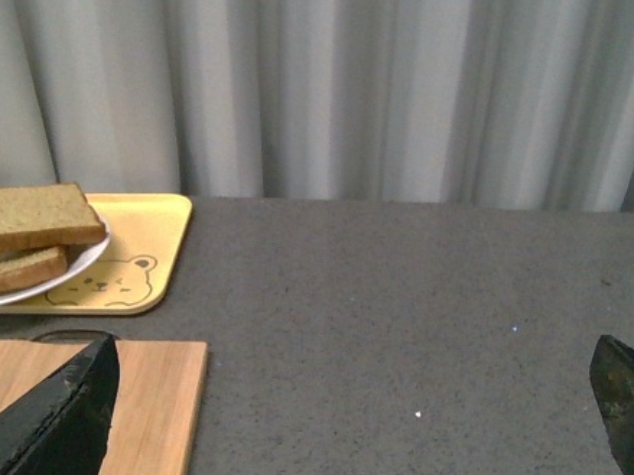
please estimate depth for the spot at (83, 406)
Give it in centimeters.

8.4 centimeters.

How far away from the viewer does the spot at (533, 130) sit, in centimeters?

70.7 centimeters.

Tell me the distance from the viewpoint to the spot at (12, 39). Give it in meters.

0.651 meters.

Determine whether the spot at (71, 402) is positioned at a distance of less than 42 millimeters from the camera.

No.

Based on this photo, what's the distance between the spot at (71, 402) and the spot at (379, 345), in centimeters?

45.2 centimeters.

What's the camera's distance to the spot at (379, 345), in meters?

0.518 meters.

